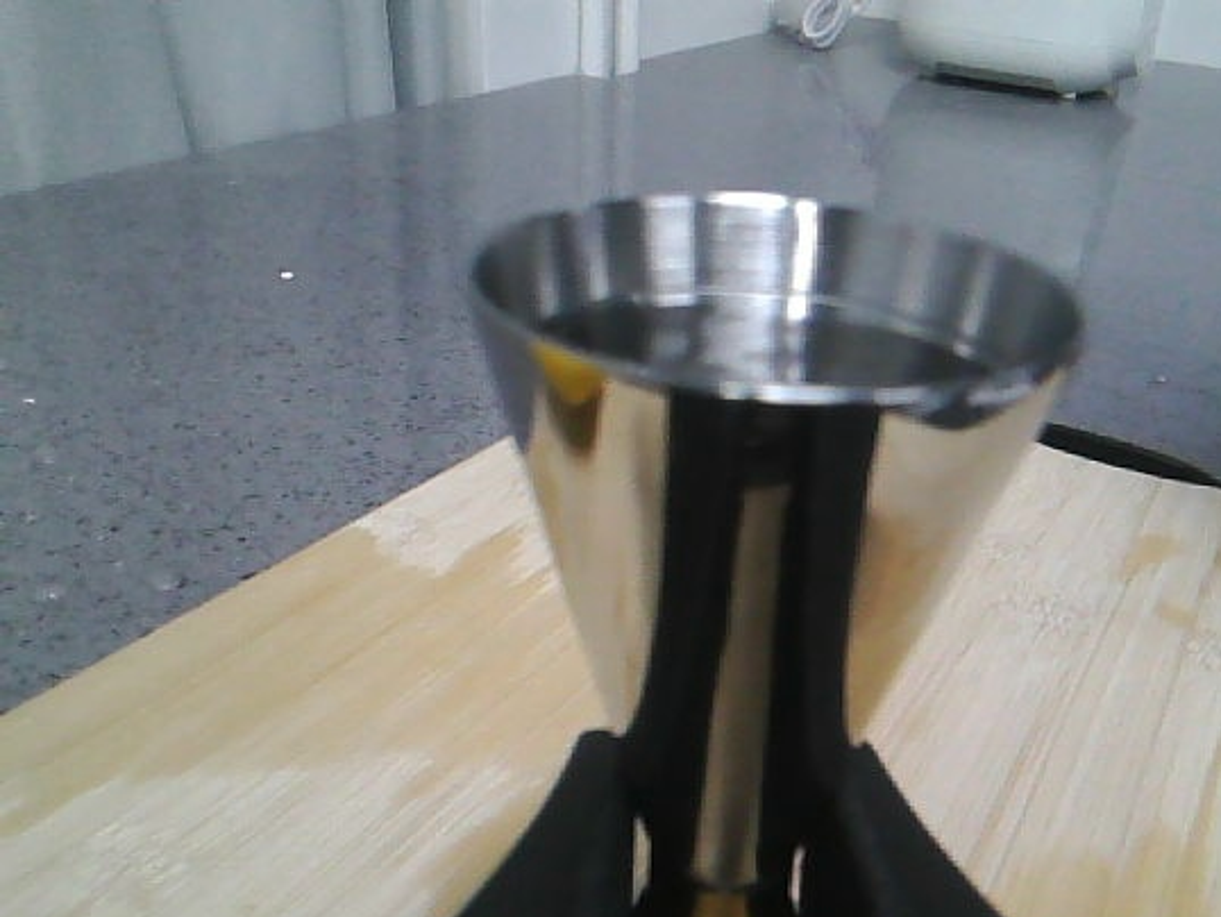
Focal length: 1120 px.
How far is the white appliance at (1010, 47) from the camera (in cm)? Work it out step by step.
True span ≈ 20.1 cm
Opposite edges: (906, 47), (1151, 47)
Span in pixels = 1151 − 906 = 245 px
Depth = focal length × true span / span in pixels = 1120 × 20.1 / 245 = 91.9 cm
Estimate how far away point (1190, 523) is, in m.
0.30
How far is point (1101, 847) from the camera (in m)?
0.20
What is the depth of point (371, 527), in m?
0.26
